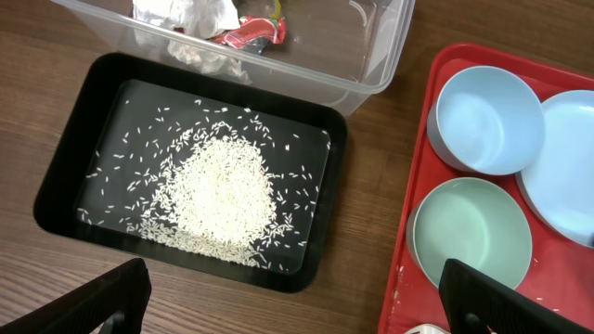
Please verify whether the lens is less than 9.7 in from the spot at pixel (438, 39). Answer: nope
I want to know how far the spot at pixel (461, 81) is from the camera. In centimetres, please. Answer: 33.8 cm, roughly.
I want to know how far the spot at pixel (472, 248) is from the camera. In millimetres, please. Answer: It's about 332 mm away.
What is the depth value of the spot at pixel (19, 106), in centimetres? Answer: About 33.3 cm from the camera.
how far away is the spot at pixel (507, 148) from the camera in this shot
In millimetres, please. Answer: About 345 mm.
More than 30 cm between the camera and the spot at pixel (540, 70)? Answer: yep
